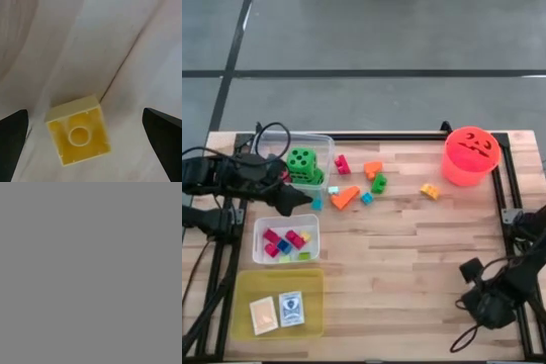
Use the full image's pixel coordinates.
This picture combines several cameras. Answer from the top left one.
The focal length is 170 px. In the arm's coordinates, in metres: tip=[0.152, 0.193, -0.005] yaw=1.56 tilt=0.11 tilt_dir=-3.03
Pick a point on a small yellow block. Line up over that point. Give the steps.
Small yellow block: at (77, 132)
Where the gripper would land: (90, 117)
Offset right in the picture: about -0.008 m
Offset up in the picture: about -0.002 m
Picture right, in the arm's axes = (cos(yaw), sin(yaw)) = (cos(1.56), sin(1.56)) = (0.011, 1.000)
Picture up, in the arm's axes = (-sin(yaw), cos(yaw)) = (-1.000, 0.011)
Move = offset right * picture right + offset up * picture up = -0.008 * (0.011, 1.000) + (-0.002) * (-1.000, 0.011) = (0.002, -0.008) m
Target = tip + move = (0.152, 0.193) + (0.002, -0.008) = (0.154, 0.185) m
Distance to move = sqrt(0.002^2 + (-0.008)^2) = 0.008 m
Lined up before moving (within 0.02 m)? 0.008 < 0.02, so yes
